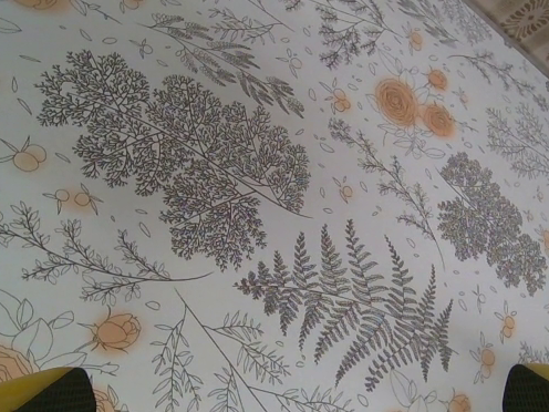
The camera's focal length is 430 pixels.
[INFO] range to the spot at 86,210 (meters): 0.22
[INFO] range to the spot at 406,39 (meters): 0.35
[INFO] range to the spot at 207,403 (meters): 0.21
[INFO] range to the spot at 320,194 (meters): 0.28
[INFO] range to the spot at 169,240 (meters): 0.23
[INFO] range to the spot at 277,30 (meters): 0.30
